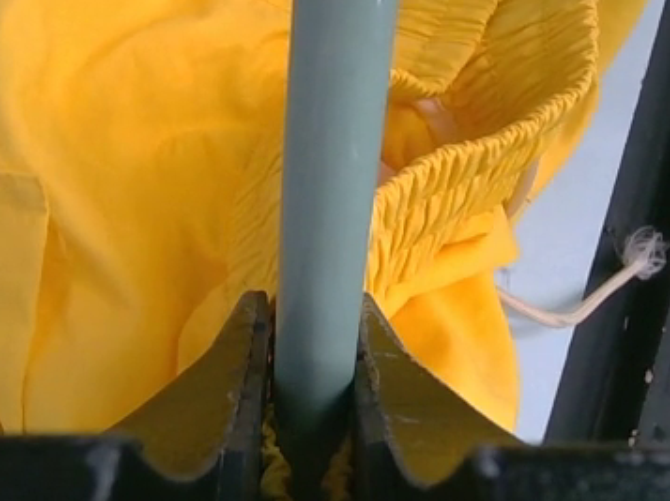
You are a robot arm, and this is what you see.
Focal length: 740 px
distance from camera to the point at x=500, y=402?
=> 22.6 centimetres.
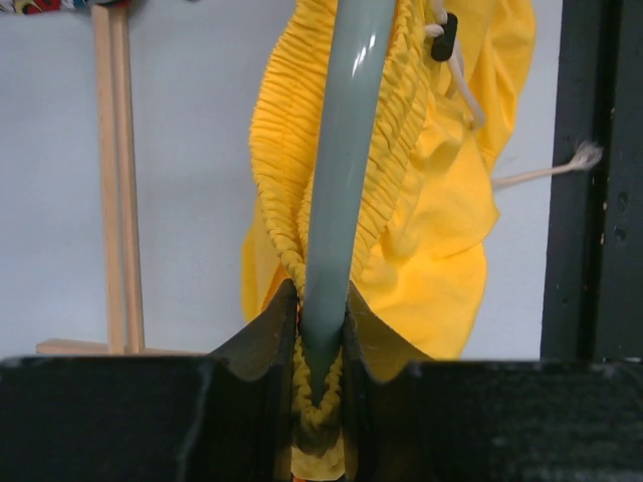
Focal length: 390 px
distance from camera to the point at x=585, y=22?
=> 32.6 centimetres.
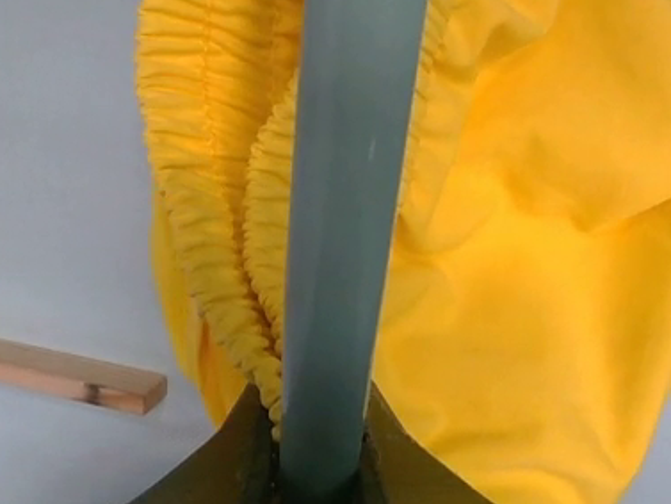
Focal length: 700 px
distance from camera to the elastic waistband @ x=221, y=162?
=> 15.0 centimetres.
